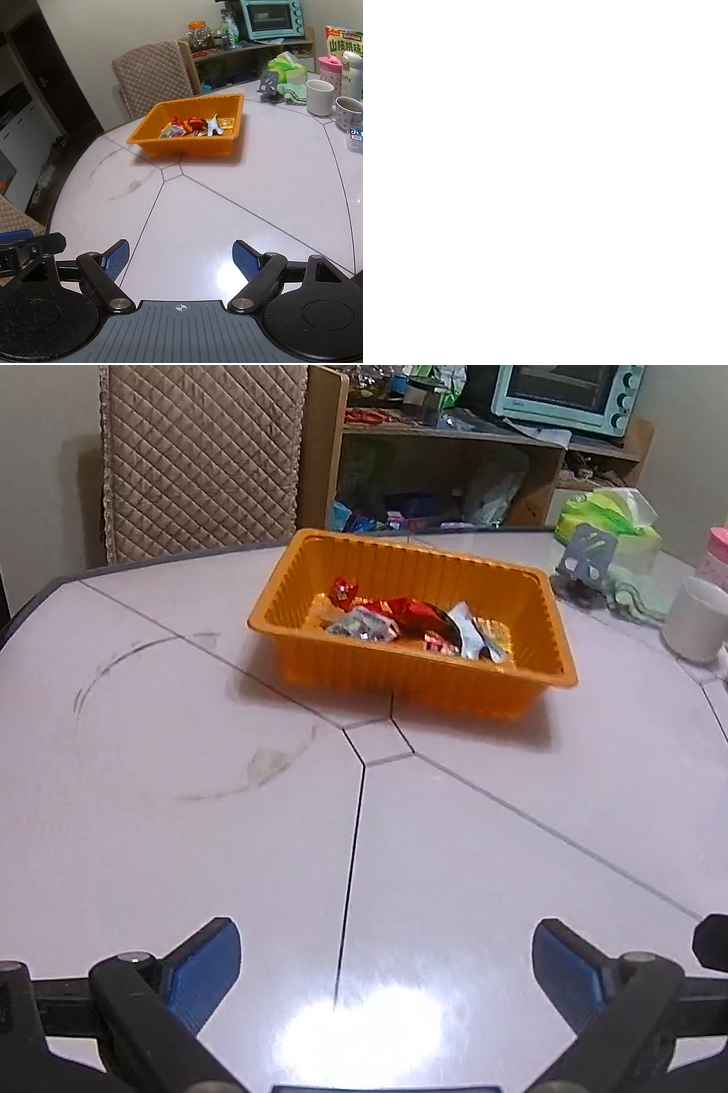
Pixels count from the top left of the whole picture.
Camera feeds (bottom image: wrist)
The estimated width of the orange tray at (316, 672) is 0.280 meters.
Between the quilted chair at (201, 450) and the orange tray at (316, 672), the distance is 0.877 meters.
